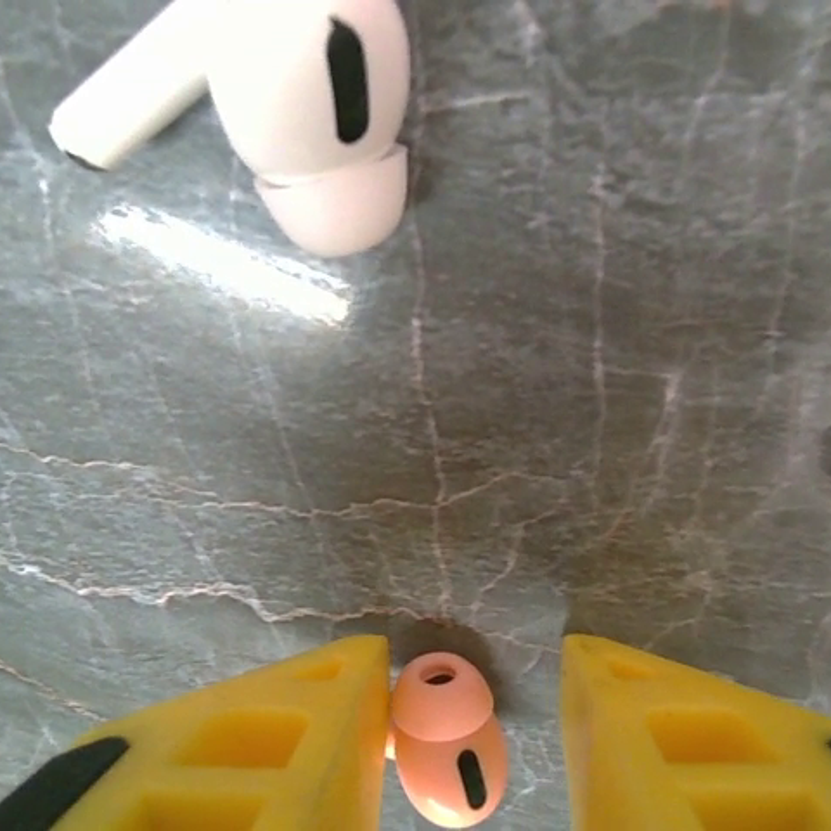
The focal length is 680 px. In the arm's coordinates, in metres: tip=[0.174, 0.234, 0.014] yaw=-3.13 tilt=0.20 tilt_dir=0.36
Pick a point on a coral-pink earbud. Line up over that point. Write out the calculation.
Coral-pink earbud: at (449, 745)
Going straight down, the gripper lands at: (475, 664)
Offset right in the image ≈ -0.001 m
Offset up in the image ≈ -0.005 m
Image right, in the arm's axes = (cos(yaw), sin(yaw)) = (cos(-3.13), sin(-3.13)) = (-1.000, -0.012)
Image up, in the arm's axes = (-sin(yaw), cos(yaw)) = (0.012, -1.000)
Move = offset right · image right + offset up · image up = -0.001 · (-1.000, -0.012) + (-0.005) · (0.012, -1.000) = (0.001, 0.005) m
Target = tip + move = (0.174, 0.234) + (0.001, 0.005) = (0.175, 0.239) m
Distance to move = √(0.001² + 0.005²) = 0.005 m
Lined up before moving (within 0.02 m)? 0.005 < 0.02, so yes
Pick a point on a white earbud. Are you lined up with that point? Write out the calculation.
White earbud: at (305, 77)
Going straight down, the gripper lands at: (475, 664)
Offset right in the image ≈ -0.009 m
Offset up in the image ≈ 0.074 m
Image right, in the arm's axes = (cos(yaw), sin(yaw)) = (cos(-3.13), sin(-3.13)) = (-1.000, -0.012)
Image up, in the arm's axes = (-sin(yaw), cos(yaw)) = (0.012, -1.000)
Move = offset right · image right + offset up · image up = -0.009 · (-1.000, -0.012) + 0.074 · (0.012, -1.000) = (0.010, -0.074) m
Target = tip + move = (0.174, 0.234) + (0.010, -0.074) = (0.184, 0.160) m
Distance to move = √(0.010² + (-0.074)²) = 0.075 m
Lined up (within 0.02 m)? 0.075 ≥ 0.02, so no
